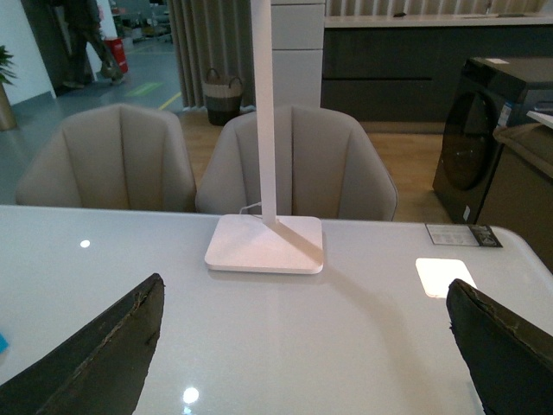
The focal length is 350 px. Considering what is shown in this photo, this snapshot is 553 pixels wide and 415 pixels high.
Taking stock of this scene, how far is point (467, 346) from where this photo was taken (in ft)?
0.29

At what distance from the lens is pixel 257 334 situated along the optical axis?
0.54 meters

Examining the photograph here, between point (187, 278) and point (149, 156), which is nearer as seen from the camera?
point (187, 278)

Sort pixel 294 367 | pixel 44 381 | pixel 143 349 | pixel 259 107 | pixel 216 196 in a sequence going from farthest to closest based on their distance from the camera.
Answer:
pixel 216 196 > pixel 259 107 > pixel 294 367 > pixel 143 349 > pixel 44 381

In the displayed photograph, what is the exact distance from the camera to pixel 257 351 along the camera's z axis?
516mm

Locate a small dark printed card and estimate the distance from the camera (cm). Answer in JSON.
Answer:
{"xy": [461, 235], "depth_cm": 75.1}

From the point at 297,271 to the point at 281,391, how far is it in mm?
229

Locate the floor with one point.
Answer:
(165, 65)

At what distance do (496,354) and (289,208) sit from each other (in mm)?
908

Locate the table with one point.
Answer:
(346, 328)

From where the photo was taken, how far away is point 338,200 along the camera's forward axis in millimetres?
934

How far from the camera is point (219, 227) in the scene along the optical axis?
0.76 metres

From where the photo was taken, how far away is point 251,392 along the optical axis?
1.517 ft

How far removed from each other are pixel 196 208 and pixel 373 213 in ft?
1.51

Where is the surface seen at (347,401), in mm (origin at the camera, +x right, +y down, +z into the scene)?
(94, 251, 451)

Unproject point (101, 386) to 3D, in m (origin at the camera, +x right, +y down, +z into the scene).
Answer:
(-0.036, 0.036, 0.070)

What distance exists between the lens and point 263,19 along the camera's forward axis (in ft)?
1.80

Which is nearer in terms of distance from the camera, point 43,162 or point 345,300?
point 345,300

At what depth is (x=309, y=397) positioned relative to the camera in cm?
45.7

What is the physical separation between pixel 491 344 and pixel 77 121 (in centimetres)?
107.7

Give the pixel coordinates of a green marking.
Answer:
[149, 88]
